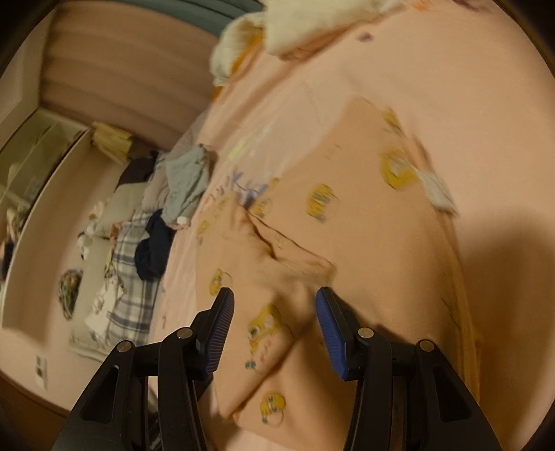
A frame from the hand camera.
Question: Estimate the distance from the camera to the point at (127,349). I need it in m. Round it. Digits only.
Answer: 0.06

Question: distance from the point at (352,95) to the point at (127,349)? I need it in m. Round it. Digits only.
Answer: 0.26

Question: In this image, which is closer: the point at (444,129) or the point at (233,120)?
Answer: point at (444,129)

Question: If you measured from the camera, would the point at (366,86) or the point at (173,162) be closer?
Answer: point at (366,86)

